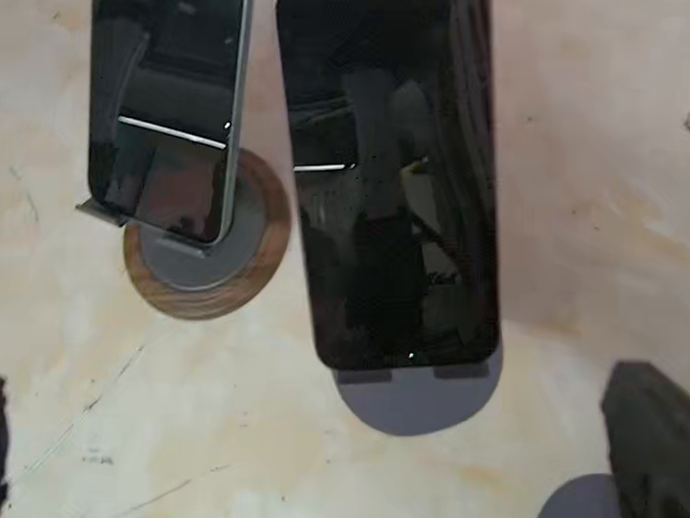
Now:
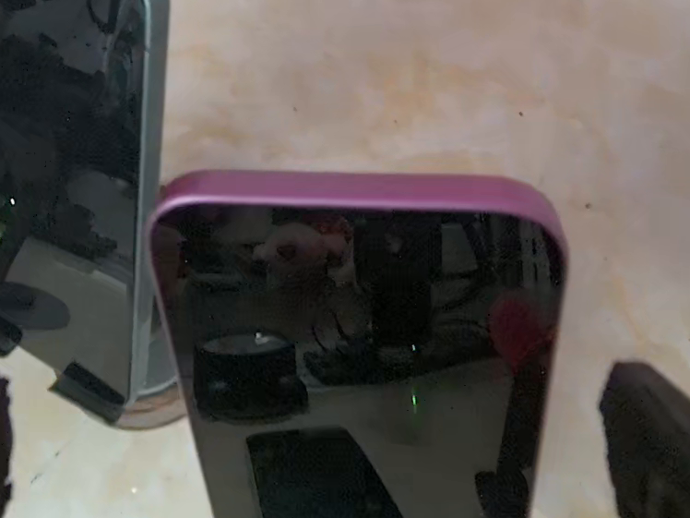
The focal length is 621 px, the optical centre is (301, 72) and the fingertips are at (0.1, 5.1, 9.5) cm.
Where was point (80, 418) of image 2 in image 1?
[159, 319]
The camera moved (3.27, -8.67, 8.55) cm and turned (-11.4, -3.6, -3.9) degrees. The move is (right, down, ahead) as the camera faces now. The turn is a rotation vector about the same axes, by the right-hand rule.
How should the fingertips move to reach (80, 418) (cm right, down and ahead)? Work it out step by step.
Same point in image 1: (159, 319)
Lens distortion: small
Without the rotation = (159, 319) rotated by (11.4, 3.6, 3.9) degrees = (195, 175)
Shift in y = 175 - 418 = -243 px
Pixels from centre = 175 - 72 = 103 px
Depth = (focal length * move down - pixels from centre * move ahead) / shift = (621 * (-8.67) - 103 * 8.55) / (-243) = (-5384.07 - 880.65) / (-243) = -6264.72 / (-243) = 25.8 cm
Right of the camera ~ -9.2 cm
Down from the camera ~ 13.4 cm
From the fingertips = (right, down, depth) - fingertips = (-9.2, 13.4, 25.8) - (0.1, 5.1, 9.5) = (-9.3, 8.3, 16.3) cm
Between the fingers? no
